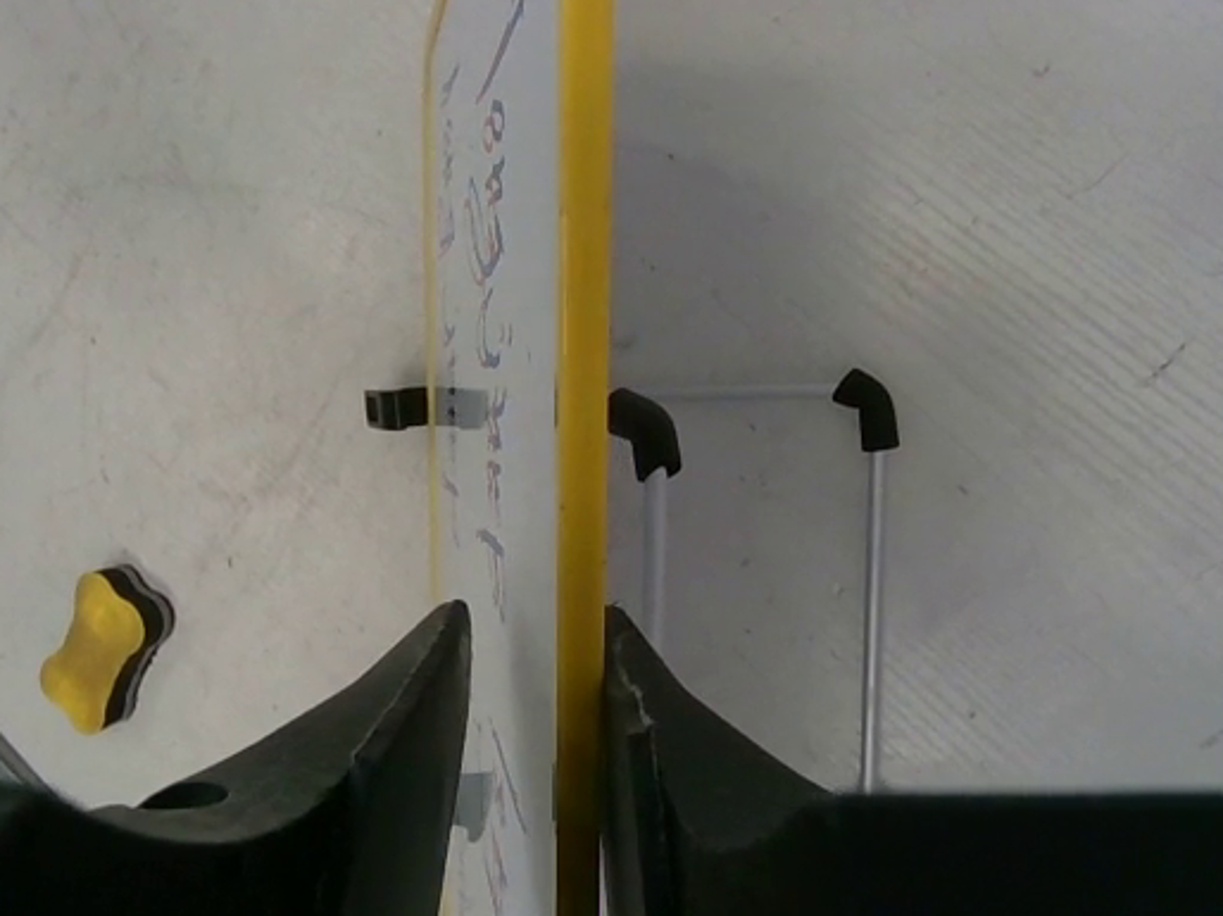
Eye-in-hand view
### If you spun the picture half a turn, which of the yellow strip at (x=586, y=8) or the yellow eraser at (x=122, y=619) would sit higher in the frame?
the yellow eraser

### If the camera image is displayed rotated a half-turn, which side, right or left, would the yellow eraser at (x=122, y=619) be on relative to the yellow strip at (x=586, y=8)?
right

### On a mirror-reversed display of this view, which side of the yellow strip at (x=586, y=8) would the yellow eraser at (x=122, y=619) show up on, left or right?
right

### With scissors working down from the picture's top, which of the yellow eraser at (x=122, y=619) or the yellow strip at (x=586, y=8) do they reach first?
the yellow strip

